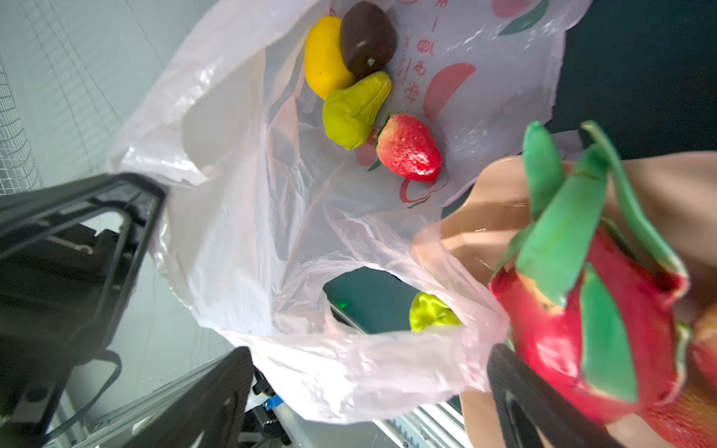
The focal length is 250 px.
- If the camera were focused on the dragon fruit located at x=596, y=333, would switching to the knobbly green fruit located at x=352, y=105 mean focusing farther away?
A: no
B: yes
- B
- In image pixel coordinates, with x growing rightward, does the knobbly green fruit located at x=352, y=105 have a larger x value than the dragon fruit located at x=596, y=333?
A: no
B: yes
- A
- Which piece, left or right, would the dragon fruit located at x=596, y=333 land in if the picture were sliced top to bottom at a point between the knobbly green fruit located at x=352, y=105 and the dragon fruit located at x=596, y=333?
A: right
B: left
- A
